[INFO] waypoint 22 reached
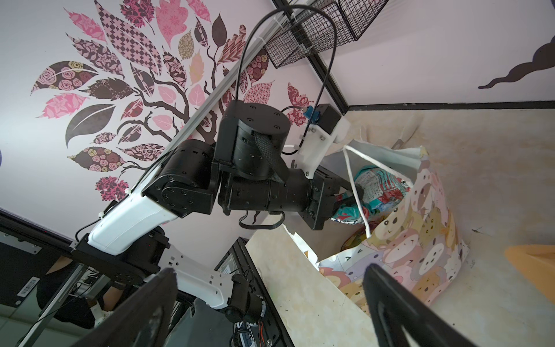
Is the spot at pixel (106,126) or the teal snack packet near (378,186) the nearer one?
teal snack packet near (378,186)
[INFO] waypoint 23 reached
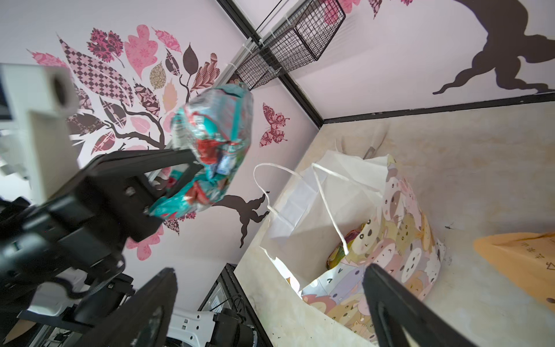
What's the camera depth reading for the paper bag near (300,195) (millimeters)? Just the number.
356
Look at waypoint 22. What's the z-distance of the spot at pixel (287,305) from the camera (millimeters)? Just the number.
517
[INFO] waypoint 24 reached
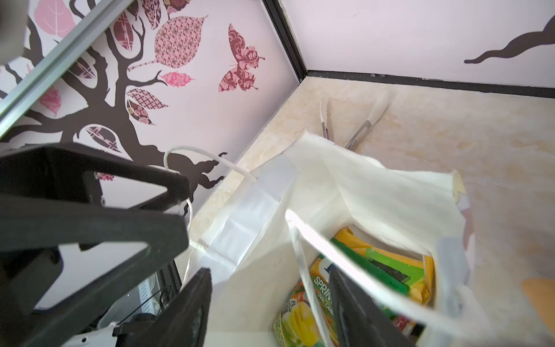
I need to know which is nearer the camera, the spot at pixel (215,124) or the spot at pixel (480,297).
spot at pixel (480,297)
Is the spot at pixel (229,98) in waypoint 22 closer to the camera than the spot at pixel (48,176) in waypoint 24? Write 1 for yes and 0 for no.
0
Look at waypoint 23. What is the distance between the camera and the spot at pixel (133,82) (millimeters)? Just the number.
607
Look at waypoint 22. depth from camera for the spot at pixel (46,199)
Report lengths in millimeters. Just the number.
569
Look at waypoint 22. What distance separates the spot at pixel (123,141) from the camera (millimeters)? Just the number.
614
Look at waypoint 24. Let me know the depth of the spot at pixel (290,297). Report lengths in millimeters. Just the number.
293
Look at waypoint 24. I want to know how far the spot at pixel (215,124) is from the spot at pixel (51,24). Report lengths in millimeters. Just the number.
377
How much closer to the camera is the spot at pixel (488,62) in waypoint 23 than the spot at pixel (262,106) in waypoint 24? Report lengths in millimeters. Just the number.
283
